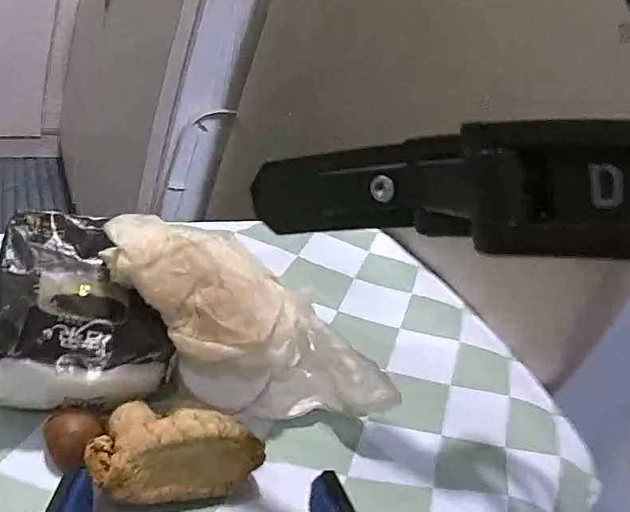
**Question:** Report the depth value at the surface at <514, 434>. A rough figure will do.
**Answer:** It's about 19 centimetres away.

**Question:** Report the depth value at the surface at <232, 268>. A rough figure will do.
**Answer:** It's about 15 centimetres away.

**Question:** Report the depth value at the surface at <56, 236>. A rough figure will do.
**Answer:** It's about 15 centimetres away.

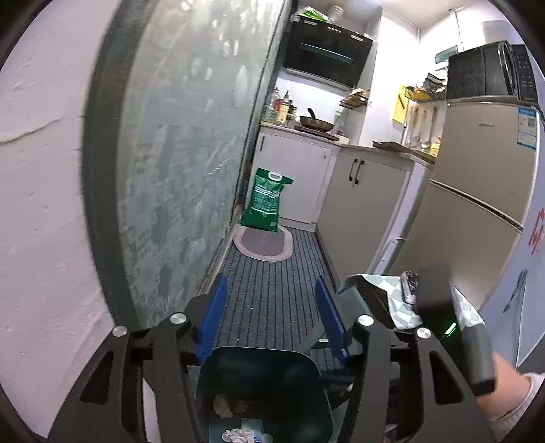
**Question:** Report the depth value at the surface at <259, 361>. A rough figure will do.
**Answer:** It's about 36 centimetres away.

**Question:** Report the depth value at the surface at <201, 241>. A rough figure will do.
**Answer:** It's about 59 centimetres away.

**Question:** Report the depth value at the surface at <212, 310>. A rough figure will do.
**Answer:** It's about 9 centimetres away.

